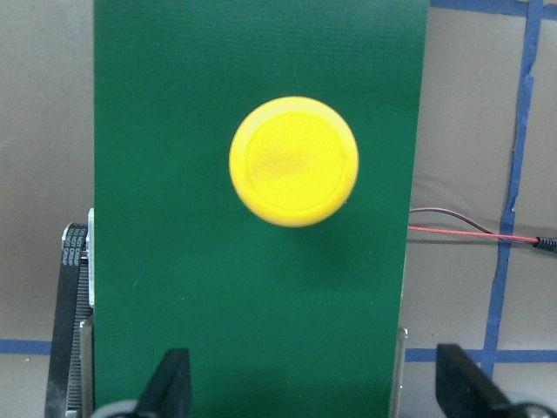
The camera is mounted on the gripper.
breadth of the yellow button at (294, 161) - 0.049 m
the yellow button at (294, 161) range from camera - 0.149 m
